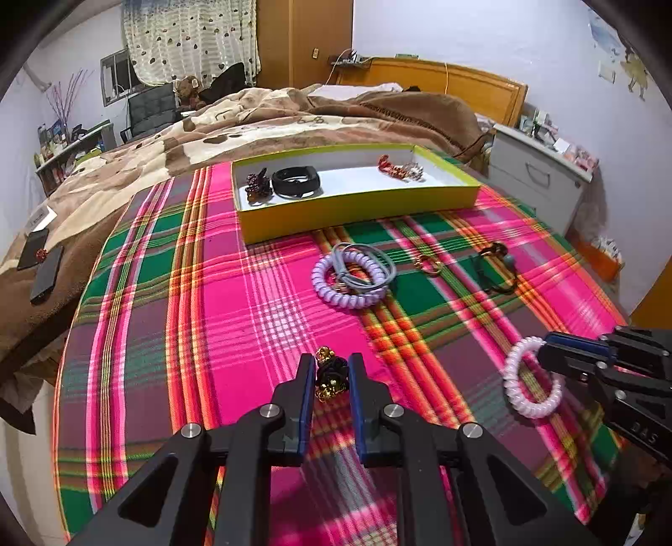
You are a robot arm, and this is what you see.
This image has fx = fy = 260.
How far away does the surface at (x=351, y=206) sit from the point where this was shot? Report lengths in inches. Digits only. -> 8.8
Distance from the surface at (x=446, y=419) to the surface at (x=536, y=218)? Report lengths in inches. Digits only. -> 14.0
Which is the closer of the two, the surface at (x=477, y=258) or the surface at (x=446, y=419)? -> surface at (x=446, y=419)
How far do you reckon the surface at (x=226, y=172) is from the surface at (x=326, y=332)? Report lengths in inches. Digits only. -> 12.5
